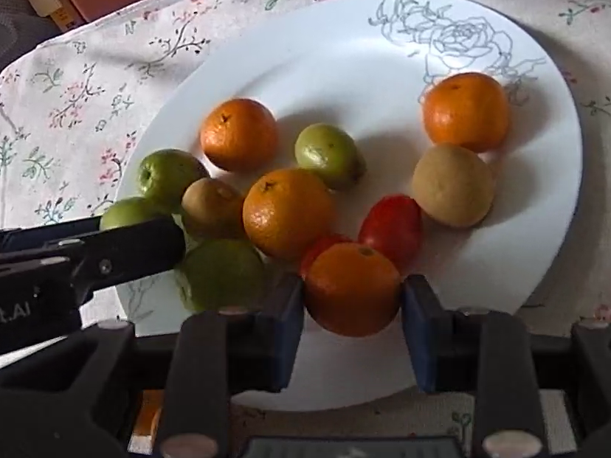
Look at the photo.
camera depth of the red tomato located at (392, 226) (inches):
7
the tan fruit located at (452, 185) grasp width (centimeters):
3
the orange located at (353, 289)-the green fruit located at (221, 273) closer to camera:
orange
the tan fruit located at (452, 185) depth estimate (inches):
7
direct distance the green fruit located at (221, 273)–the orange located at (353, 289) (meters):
0.07
